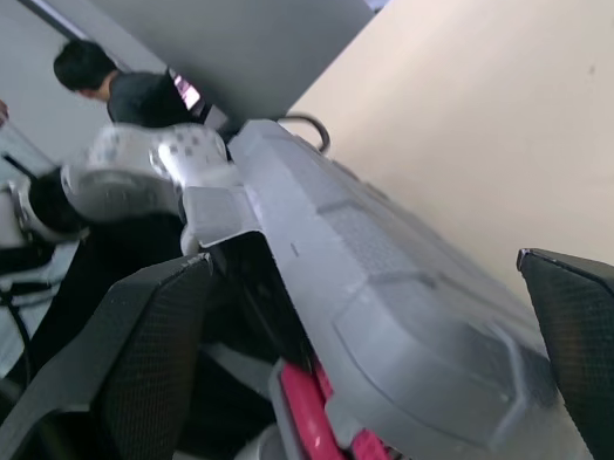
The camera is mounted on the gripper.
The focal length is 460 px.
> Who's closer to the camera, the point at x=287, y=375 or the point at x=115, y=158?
point at x=287, y=375
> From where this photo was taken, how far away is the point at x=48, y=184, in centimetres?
36
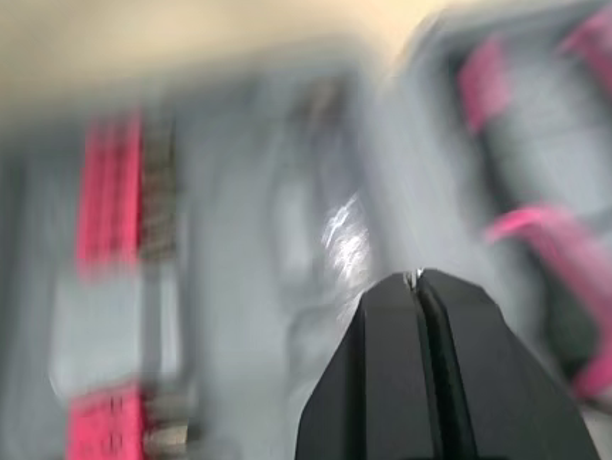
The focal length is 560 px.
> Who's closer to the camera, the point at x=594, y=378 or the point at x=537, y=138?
point at x=594, y=378
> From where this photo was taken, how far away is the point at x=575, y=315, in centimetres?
11
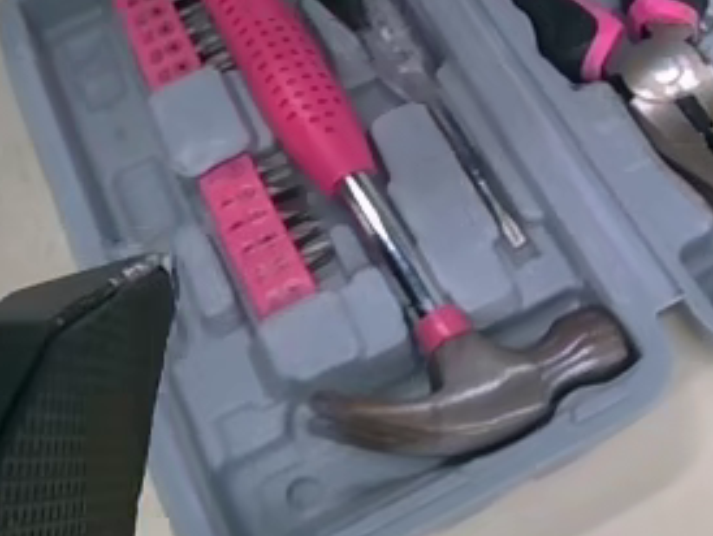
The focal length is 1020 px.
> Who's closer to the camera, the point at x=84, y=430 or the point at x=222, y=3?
point at x=84, y=430
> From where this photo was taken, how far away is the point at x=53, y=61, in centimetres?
30
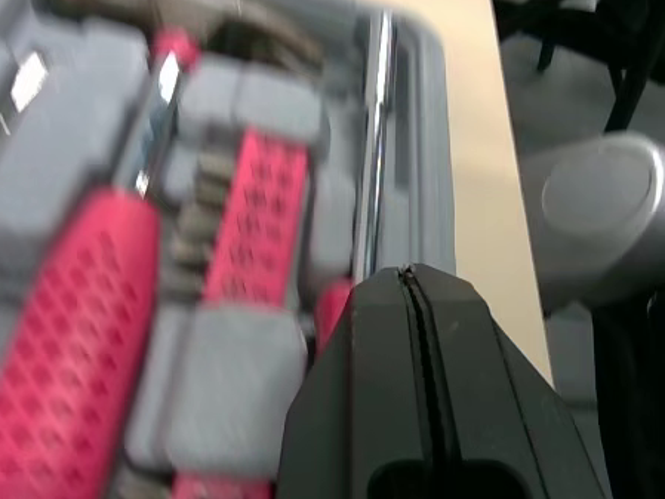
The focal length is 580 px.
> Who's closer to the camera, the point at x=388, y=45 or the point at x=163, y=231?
point at x=163, y=231
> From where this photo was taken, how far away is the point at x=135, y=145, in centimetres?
13
